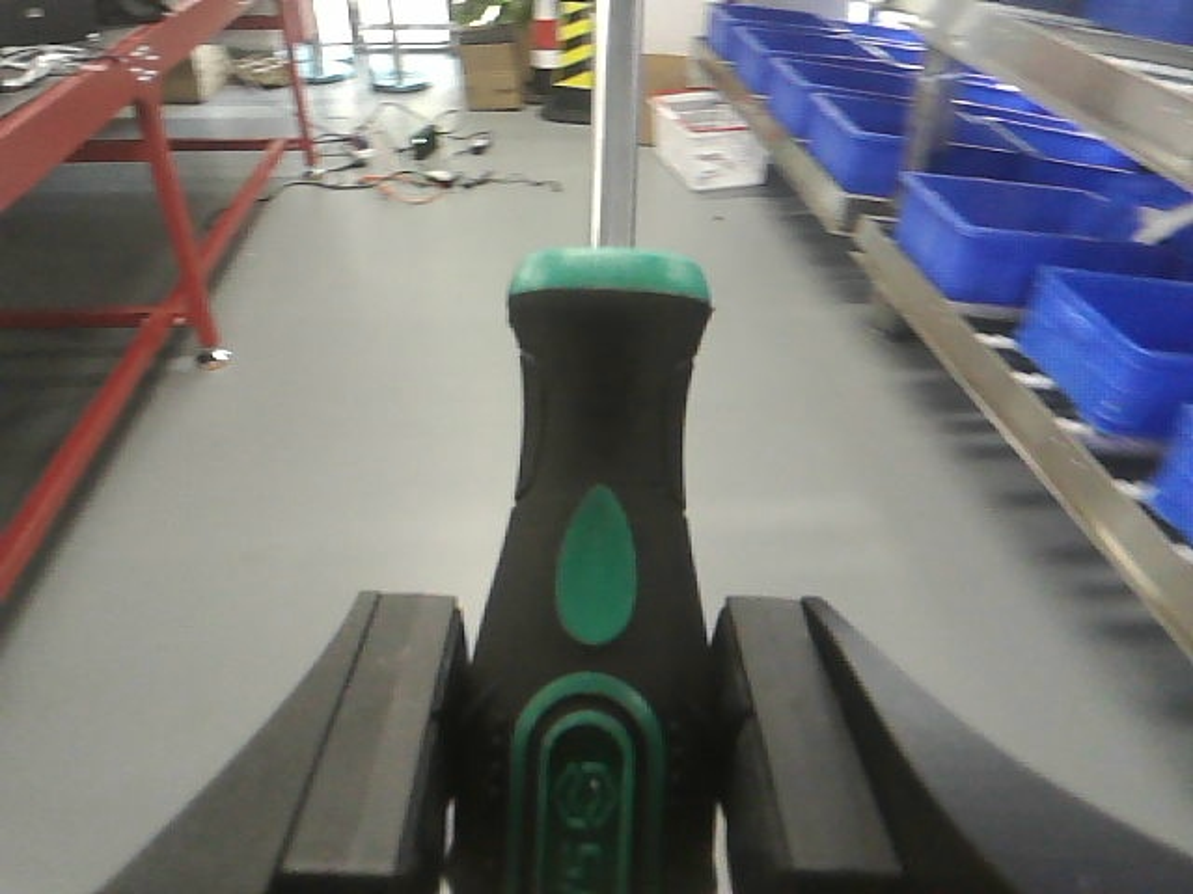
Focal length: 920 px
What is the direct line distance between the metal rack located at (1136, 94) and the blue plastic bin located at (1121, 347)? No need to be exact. approx 399 mm
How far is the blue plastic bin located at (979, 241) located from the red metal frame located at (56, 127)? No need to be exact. Looks like 1679 mm.
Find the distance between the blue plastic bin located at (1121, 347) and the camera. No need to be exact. The blue plastic bin located at (1121, 347) sits about 1472 mm away.
